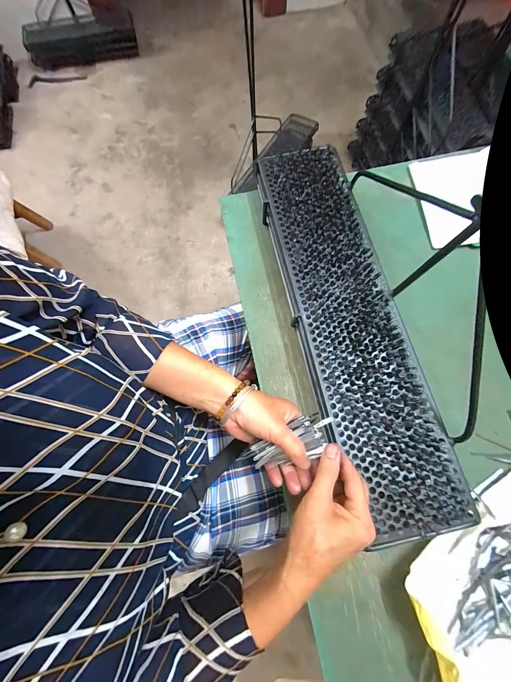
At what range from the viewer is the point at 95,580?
18.0cm

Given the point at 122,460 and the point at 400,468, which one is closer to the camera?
the point at 122,460

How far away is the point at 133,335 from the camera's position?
11.45 inches

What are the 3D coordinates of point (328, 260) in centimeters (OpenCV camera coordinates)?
(11.2, -12.3, 38.9)

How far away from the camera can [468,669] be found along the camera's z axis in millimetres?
307

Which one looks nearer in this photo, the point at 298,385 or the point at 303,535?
the point at 303,535

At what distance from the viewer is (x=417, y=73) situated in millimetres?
882

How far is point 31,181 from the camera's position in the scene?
1.322 metres

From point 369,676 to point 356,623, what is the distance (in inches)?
2.38

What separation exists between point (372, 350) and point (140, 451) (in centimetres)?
30.8

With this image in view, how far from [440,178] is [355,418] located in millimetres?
562

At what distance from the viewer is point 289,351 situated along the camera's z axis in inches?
17.06

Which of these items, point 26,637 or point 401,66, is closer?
point 26,637

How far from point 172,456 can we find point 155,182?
1.461 m

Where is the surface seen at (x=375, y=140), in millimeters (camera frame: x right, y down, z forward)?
(533, -891, 1125)

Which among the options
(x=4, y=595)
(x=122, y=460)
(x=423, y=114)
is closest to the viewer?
(x=4, y=595)

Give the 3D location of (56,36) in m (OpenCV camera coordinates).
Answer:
(-1.212, -1.853, 1.540)

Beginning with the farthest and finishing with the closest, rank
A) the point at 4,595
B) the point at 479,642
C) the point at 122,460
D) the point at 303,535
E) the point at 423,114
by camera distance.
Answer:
the point at 423,114 → the point at 479,642 → the point at 303,535 → the point at 122,460 → the point at 4,595

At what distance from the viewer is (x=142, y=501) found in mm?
224

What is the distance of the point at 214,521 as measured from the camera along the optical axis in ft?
1.237

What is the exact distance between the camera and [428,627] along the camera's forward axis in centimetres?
27.7

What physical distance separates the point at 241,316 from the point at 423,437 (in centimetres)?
36.7

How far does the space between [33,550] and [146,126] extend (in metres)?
1.925
